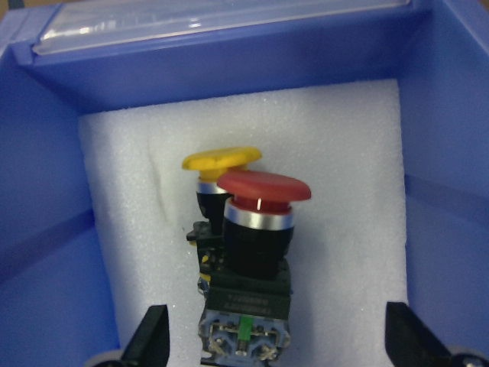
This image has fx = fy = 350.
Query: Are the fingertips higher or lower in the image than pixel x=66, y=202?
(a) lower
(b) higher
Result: (a)
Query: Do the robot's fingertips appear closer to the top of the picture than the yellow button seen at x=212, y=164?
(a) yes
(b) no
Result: (b)
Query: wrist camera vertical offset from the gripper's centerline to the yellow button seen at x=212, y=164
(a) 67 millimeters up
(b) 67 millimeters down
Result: (a)
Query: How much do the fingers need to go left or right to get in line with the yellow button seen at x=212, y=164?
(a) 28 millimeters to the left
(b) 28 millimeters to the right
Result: (a)
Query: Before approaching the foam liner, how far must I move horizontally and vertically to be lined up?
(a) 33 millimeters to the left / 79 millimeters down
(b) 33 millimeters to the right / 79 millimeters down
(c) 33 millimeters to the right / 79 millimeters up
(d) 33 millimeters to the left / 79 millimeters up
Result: (c)
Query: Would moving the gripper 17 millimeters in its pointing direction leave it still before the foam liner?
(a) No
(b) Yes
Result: (b)
